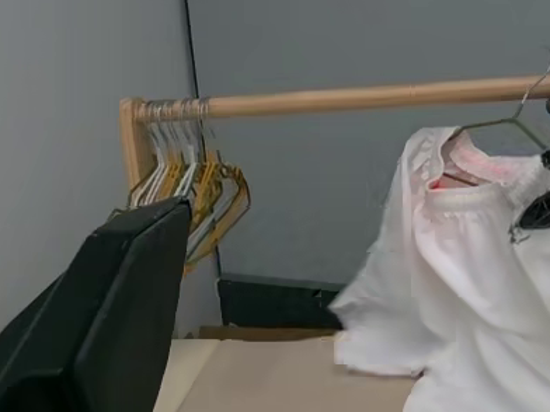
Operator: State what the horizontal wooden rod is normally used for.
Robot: hanging clothes
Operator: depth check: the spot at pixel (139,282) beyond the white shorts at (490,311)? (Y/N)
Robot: N
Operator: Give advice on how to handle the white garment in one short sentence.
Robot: Hold it gently with clean grippers so the light fabric doesn't get stained or snagged.
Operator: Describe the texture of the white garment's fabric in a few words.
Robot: soft, with folds and gathers
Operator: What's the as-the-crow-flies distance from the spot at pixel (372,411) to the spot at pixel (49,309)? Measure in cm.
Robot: 54.7 centimetres
